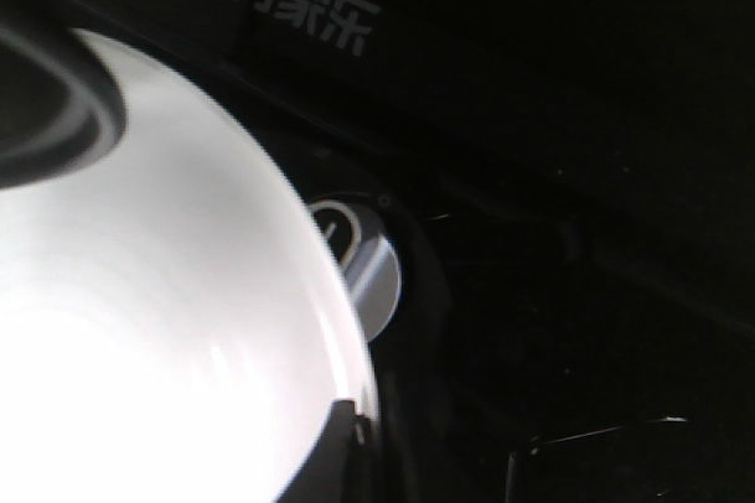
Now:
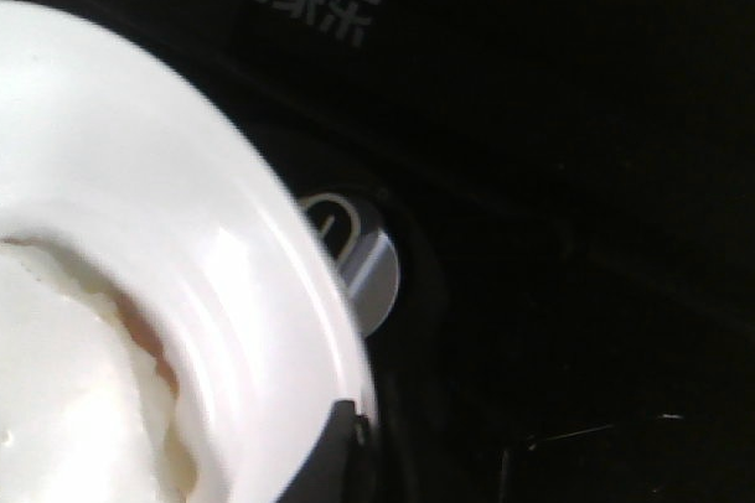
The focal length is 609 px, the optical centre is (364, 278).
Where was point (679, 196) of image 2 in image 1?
[679, 200]
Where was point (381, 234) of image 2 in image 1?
[382, 240]
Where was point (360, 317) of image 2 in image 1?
[361, 320]
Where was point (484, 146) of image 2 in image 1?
[483, 153]
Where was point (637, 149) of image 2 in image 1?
[636, 154]
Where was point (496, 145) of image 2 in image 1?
[496, 151]
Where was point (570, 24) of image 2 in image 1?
[568, 31]
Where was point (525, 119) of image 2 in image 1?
[524, 125]
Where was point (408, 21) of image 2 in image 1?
[408, 30]
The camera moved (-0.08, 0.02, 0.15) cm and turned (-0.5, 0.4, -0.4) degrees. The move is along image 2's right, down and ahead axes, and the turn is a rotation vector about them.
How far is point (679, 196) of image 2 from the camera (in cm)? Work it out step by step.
Same point in image 1: (679, 200)
Lens distortion: small
Without the rotation = (679, 200) rotated by (0.5, -0.4, 0.4) degrees = (675, 197)
Parallax in x = 675 - 679 = -4 px, too small to triangulate
Estimated depth ≈ 15.9 cm
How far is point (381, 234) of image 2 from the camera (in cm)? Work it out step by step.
Same point in image 1: (382, 240)
Lens distortion: small
Without the rotation = (382, 240) rotated by (0.5, -0.4, 0.4) degrees = (378, 235)
Parallax in x = 378 - 381 = -3 px, too small to triangulate
Estimated depth ≈ 15.6 cm
